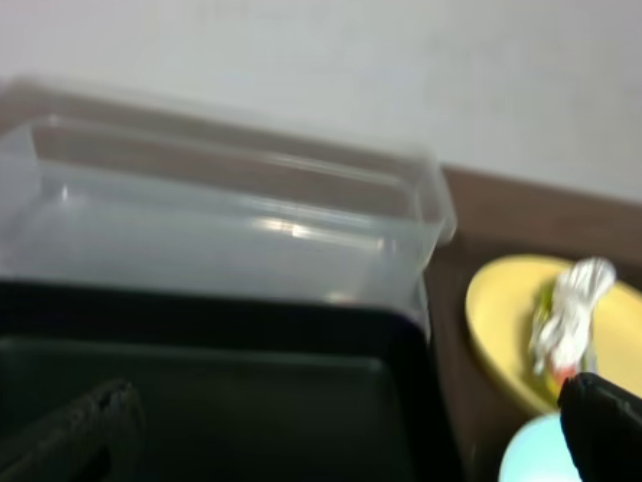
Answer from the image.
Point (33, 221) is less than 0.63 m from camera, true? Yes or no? yes
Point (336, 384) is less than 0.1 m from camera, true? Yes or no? no
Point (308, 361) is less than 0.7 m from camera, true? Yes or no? yes
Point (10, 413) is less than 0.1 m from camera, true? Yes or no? no
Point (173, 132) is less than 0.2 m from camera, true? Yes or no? no
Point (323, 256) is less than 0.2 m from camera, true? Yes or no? no
